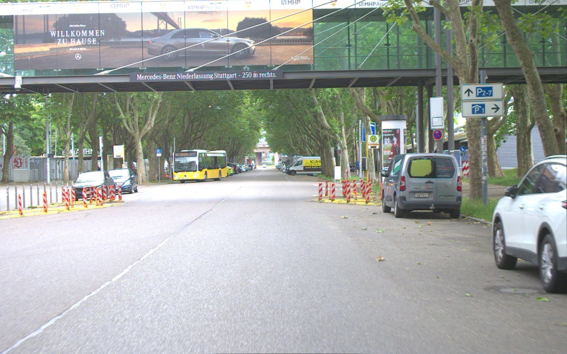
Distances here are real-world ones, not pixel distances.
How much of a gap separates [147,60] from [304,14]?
6.54 m

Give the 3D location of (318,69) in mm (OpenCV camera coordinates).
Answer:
(1467, -4140, 40544)

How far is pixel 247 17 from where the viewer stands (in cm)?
4041

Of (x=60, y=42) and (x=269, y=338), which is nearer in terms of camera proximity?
(x=269, y=338)

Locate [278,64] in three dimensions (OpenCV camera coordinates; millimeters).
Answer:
(-145, -4337, 40418)

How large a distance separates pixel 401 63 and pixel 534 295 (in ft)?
94.9

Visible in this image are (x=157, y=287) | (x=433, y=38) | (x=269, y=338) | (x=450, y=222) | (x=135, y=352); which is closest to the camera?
(x=135, y=352)

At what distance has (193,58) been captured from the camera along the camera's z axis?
40.4 m

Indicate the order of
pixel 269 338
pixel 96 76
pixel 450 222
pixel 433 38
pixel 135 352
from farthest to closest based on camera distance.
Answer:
pixel 96 76 > pixel 433 38 > pixel 450 222 > pixel 269 338 > pixel 135 352

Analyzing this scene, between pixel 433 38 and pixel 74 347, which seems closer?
pixel 74 347

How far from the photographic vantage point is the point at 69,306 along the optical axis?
36.3 feet

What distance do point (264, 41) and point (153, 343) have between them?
107 feet

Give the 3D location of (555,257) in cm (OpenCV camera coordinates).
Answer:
(325, 99, 1198)

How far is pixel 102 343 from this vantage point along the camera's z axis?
8.74m

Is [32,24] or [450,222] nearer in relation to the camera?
[450,222]

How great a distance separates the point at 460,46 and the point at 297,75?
21.4ft

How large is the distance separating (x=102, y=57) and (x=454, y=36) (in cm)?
1401

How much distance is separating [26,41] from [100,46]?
3.01 meters

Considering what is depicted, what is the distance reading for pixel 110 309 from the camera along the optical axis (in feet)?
35.3

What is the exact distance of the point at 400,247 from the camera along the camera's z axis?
18326 millimetres

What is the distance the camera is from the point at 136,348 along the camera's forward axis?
27.7 feet

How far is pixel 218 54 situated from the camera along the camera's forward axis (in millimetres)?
40448

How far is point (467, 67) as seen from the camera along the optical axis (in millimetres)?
33511
